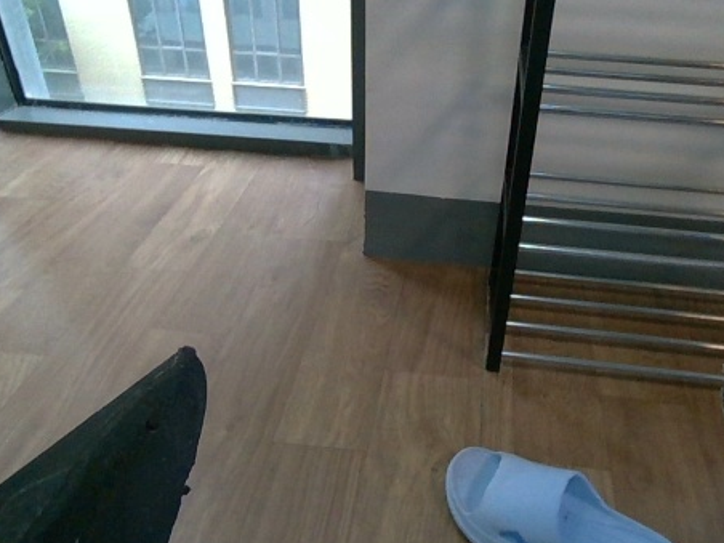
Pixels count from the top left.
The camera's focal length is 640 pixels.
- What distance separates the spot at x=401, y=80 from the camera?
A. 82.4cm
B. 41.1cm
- A
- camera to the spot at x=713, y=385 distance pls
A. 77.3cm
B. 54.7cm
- A
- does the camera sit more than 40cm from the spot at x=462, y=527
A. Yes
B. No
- A
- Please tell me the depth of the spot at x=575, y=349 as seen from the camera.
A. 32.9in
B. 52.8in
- A
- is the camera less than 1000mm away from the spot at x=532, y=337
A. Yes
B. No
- A
